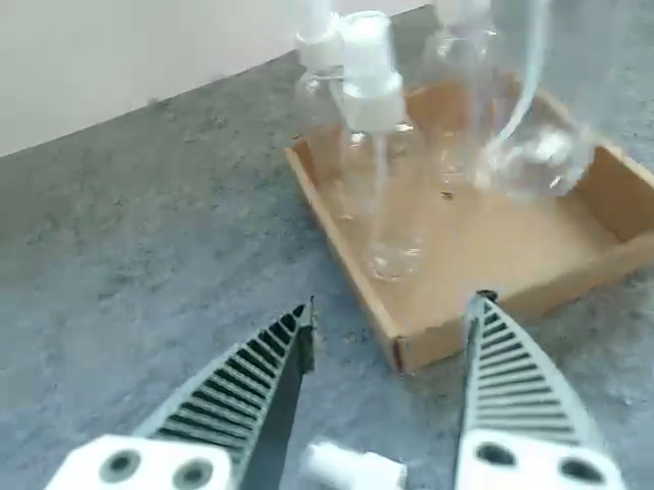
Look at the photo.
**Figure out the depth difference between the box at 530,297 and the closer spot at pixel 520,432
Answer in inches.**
about 5.2 in

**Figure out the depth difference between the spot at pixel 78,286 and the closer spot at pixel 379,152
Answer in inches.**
about 4.5 in

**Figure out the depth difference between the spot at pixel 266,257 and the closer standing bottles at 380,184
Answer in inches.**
about 3.0 in

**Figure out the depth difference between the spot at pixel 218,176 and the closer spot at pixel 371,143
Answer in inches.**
about 6.3 in

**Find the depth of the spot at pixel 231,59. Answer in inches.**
about 17.0 in

